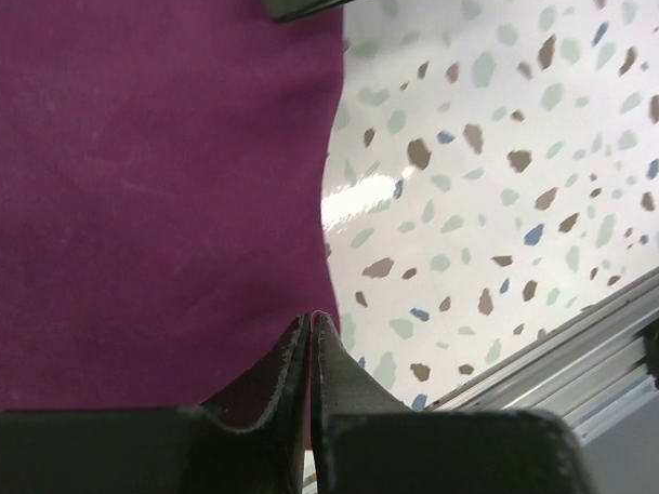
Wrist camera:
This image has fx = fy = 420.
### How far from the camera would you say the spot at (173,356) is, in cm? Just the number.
20.9

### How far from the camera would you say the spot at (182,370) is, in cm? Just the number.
21.2

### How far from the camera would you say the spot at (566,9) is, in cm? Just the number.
26.5

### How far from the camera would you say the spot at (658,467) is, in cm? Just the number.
41.4

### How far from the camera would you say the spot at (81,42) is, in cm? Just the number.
17.6

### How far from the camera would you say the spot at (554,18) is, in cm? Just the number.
26.4

